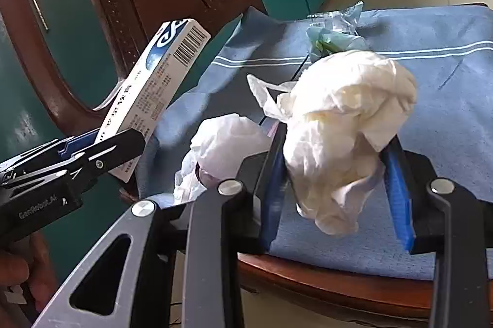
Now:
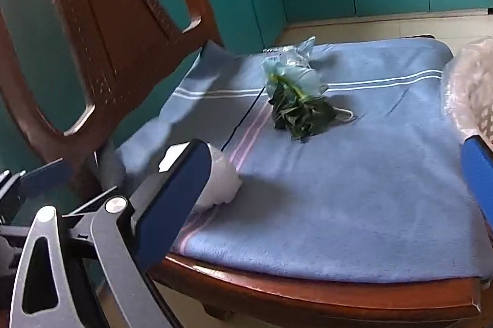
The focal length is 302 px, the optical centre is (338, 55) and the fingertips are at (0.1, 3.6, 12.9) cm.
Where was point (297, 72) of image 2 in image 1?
[344, 39]
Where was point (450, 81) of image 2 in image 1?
out of view
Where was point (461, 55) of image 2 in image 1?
out of view
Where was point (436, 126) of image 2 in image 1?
out of view
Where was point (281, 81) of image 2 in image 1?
[326, 49]
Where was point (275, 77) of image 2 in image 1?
[320, 44]
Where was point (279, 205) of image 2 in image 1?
[322, 188]
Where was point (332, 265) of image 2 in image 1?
[372, 258]
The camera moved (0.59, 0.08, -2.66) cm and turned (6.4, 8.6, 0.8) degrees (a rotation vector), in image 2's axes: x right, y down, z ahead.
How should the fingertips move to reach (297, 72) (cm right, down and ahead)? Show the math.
In image 1: (344, 39)
Lens distortion: small
With the camera's turn undone = (344, 39) rotated by (-6.4, -8.6, -0.8) degrees = (298, 73)
Parallax in x = 298 − 297 = 1 px, too small to triangulate
Estimated depth ≈ 35.2 cm
Right of the camera = (x − centre x) × depth / focal length = (297 − 338) × 35.2 / 302 = -4.8 cm
Down from the camera = (y − centre y) × depth / focal length = (72 − 55) × 35.2 / 302 = 2.0 cm
Offset = (right, down, depth) − fingertips = (-4.8, 2.0, 35.2) − (0.1, 3.6, 12.9) = (-4.9, -1.6, 22.3) cm
If I closed now, would that point be between the fingertips? no
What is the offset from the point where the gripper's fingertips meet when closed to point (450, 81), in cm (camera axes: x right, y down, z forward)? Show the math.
In image 1: out of view, so can't triangulate
Estimated depth ≈ 28.0 cm
Right of the camera ≈ 10.9 cm
Down from the camera ≈ 2.6 cm
Offset = (right, down, depth) − fingertips = (10.9, 2.6, 28.0) − (0.1, 3.6, 12.9) = (10.8, -1.0, 15.1) cm
If I closed now, would that point be between the fingertips? no
